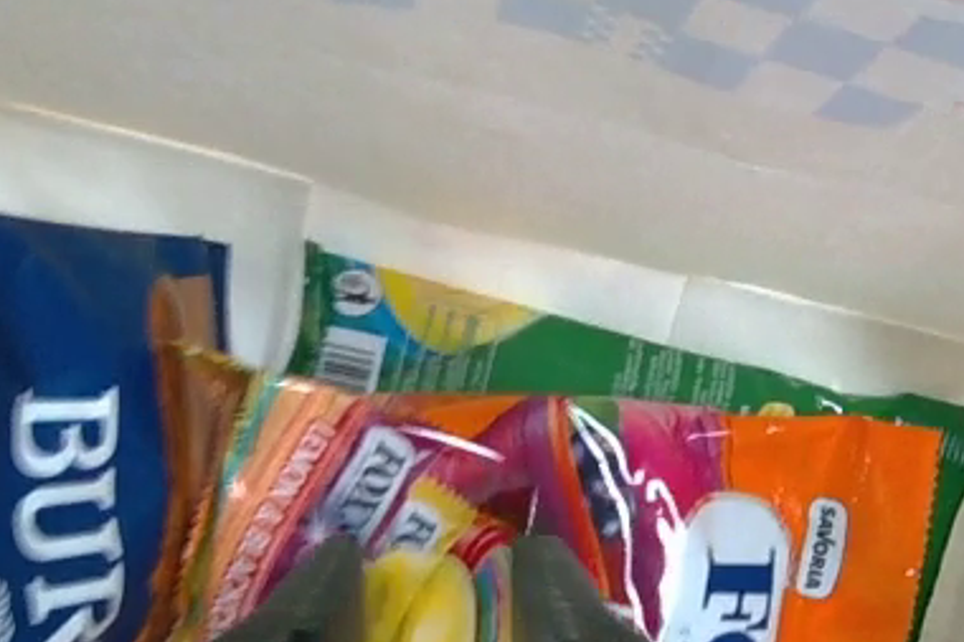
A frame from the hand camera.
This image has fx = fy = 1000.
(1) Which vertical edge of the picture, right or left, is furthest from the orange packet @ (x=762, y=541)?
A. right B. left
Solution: B.
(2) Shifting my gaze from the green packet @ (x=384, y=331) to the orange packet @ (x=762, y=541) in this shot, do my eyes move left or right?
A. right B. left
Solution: A.
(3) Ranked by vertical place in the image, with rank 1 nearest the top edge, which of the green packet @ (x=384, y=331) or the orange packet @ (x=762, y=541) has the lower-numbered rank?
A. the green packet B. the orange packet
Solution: A.
